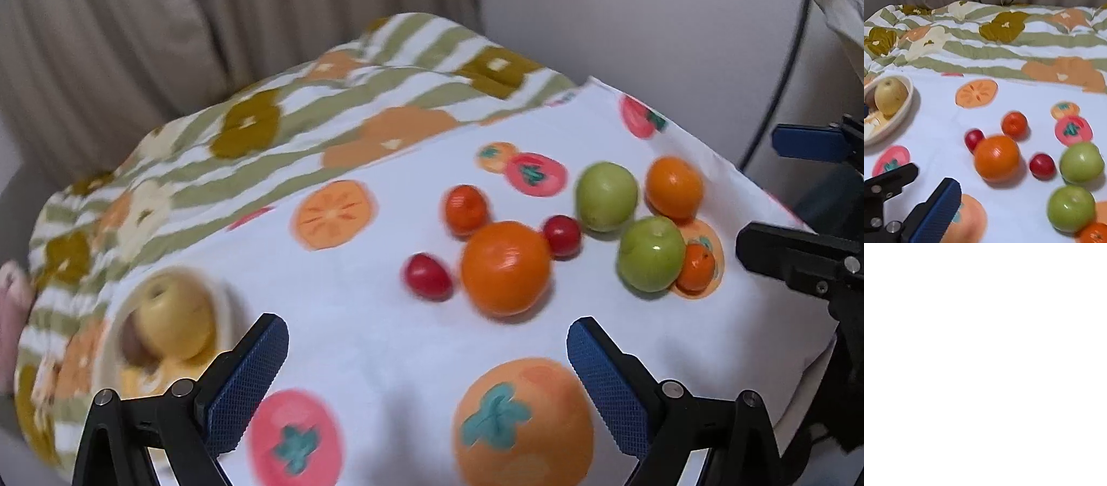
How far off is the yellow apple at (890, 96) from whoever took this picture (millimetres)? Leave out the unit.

378

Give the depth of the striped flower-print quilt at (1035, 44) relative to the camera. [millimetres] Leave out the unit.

803

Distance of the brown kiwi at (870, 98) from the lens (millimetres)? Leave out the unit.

424

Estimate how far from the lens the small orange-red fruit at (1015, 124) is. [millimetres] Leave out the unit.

302

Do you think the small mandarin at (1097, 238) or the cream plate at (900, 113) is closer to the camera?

small mandarin

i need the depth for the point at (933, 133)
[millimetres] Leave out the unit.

363

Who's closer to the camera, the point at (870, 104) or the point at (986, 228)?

point at (986, 228)

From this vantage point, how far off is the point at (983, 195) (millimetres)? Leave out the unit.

269

